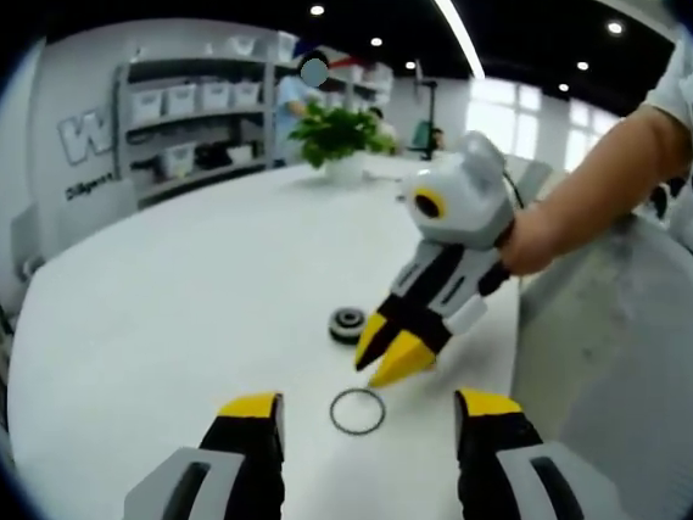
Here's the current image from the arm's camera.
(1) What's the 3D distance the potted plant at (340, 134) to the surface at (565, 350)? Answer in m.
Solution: About 0.838 m apart.
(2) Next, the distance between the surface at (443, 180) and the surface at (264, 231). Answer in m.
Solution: Close to 0.431 m.
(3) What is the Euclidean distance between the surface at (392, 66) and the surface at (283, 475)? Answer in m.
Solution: Close to 6.095 m.
